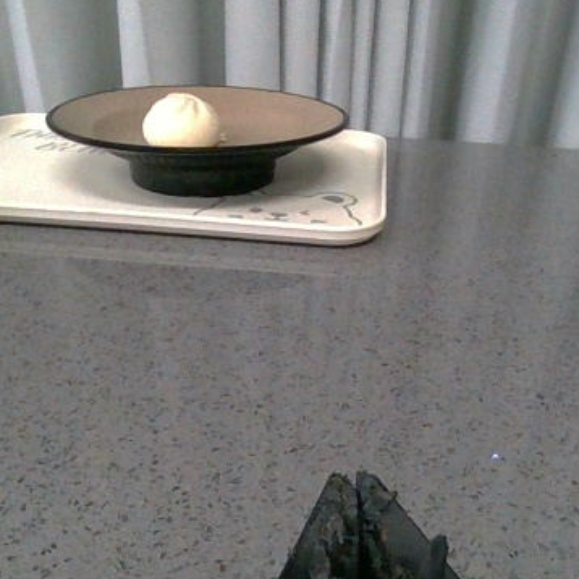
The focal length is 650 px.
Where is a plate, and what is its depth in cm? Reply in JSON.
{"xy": [269, 123], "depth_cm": 54.3}
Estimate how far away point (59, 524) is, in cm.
19.6
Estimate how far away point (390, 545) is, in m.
0.08
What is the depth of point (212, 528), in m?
0.20
